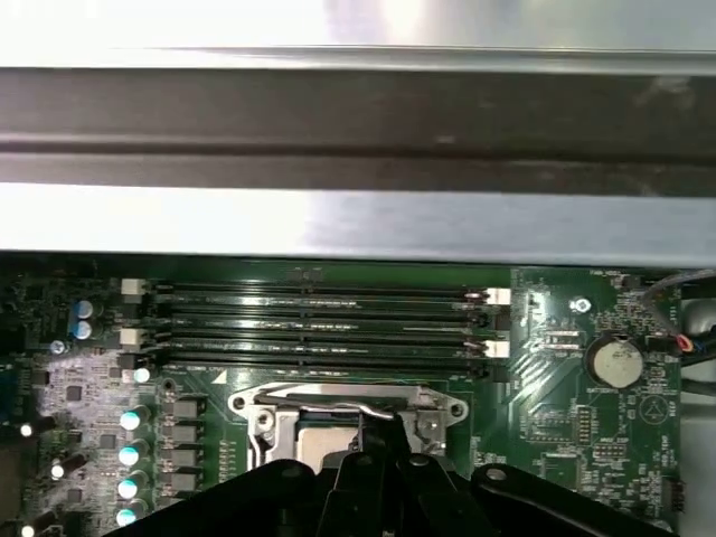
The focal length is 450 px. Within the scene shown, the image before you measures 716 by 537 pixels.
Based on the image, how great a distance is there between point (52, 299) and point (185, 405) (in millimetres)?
79

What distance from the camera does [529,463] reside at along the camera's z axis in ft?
0.621

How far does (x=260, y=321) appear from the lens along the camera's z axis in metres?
0.193

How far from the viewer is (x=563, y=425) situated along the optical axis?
18.9 cm

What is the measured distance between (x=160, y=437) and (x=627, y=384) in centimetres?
20.1

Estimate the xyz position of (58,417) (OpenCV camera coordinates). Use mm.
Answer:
(-133, 63, 196)

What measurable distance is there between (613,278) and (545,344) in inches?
1.62

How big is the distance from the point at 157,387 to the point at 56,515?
70 mm

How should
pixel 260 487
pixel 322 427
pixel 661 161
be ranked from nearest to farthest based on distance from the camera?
pixel 661 161
pixel 260 487
pixel 322 427

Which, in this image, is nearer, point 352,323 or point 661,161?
point 661,161

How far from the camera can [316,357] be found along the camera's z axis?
192 millimetres

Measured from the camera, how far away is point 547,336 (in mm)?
191

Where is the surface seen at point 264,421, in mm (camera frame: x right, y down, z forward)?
(-39, 61, 188)

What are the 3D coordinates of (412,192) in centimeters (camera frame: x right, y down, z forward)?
(0.6, -0.8, 4.4)

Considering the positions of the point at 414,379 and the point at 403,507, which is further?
the point at 414,379

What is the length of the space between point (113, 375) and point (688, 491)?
26.6cm

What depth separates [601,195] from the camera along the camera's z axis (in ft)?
0.142

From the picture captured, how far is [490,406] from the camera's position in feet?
0.625

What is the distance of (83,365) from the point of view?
0.644 ft

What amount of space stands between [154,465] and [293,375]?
74mm

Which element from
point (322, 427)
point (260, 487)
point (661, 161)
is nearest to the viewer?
point (661, 161)

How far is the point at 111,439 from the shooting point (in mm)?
194

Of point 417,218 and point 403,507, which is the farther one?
point 403,507
